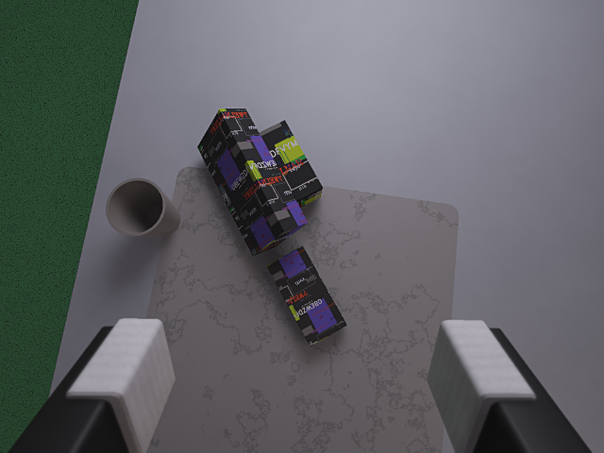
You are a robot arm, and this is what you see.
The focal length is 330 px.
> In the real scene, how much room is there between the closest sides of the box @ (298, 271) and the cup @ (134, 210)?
Around 13 cm
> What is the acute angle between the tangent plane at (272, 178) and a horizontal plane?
Around 40 degrees
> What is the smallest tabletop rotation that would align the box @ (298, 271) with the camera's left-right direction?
Around 61 degrees
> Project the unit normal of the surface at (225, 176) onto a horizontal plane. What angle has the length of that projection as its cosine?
Around 40 degrees
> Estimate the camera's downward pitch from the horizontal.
Around 80 degrees
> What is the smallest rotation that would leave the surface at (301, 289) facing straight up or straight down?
Around 0 degrees
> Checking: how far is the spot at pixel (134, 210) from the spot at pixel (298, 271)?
Around 22 cm
